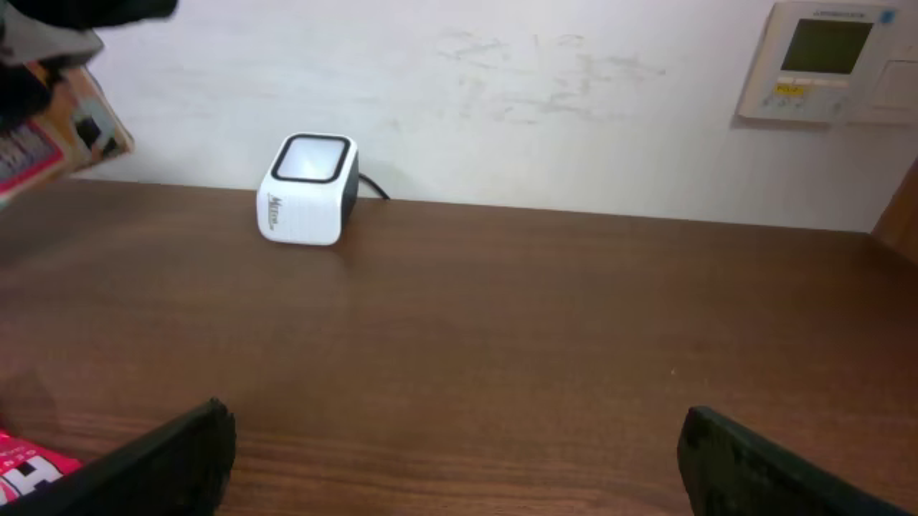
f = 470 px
- Compute the distance along the gripper's forward axis from the finger tips to the red packet. Answer in cm. No need to be exact. Say it as you would aloud.
- Ten centimetres.
- what sideways move puts the gripper in line with the red packet, in cm? No need to be exact. Say it as you would aloud.
- Left twenty-two centimetres.
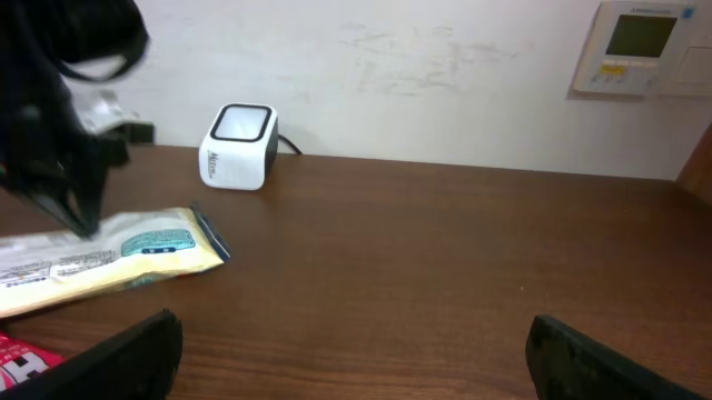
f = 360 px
- Compute the distance along the gripper's forward axis from the finger tips to the red packet. Answer in cm. No need to be exact. Say it as you would aloud.
- Ten centimetres.
- what sideways move puts the gripper in line with the red packet, in cm? No need to be exact. Say it as you would aloud.
- Left twenty-two centimetres.
